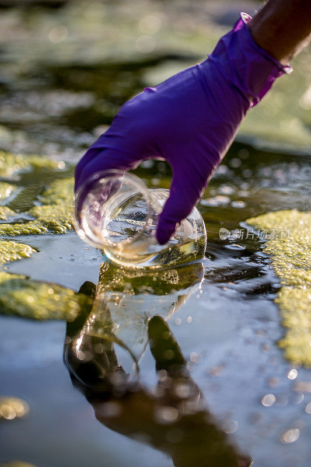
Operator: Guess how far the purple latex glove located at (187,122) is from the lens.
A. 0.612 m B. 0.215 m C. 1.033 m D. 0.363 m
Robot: A
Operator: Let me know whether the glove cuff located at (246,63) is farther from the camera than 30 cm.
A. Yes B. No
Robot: A
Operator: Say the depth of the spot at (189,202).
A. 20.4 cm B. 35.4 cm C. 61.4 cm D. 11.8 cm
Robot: C
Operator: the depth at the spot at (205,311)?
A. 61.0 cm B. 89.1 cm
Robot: A
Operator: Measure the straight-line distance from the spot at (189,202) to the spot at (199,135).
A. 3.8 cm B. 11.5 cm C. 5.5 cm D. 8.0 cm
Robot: C
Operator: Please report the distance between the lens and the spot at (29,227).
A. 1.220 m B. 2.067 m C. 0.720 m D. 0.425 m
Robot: C
